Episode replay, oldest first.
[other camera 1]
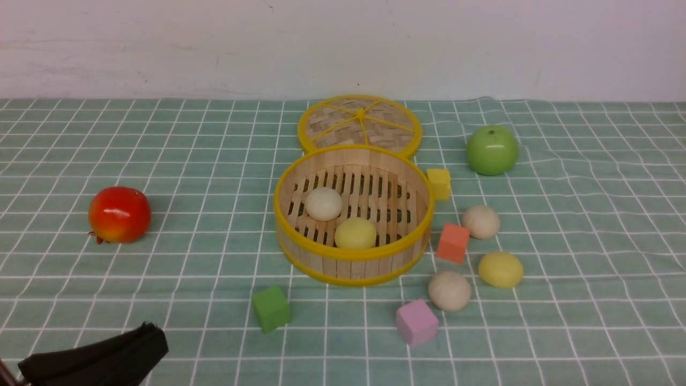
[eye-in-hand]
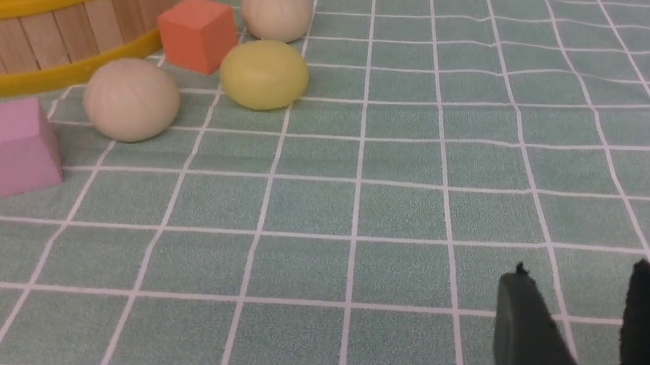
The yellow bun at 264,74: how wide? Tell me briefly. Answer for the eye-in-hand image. Around 5.5 cm, I'd say.
